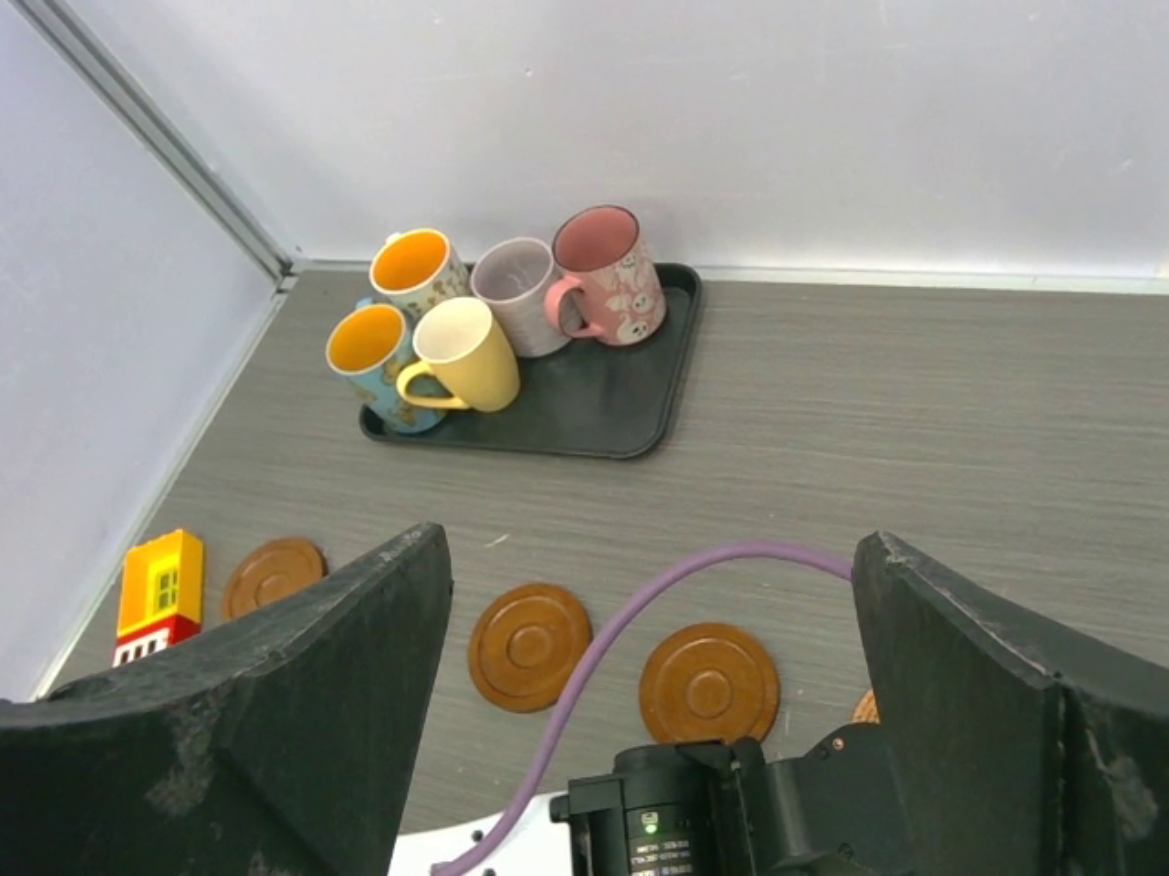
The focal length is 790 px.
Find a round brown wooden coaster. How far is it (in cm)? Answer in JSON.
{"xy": [711, 674], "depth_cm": 62.0}
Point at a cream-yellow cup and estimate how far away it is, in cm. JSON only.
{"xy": [463, 351], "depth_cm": 77.1}
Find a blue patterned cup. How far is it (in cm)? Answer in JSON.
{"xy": [371, 354], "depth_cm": 78.0}
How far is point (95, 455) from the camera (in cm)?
87.7
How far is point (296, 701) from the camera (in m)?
0.087
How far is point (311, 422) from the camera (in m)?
0.882
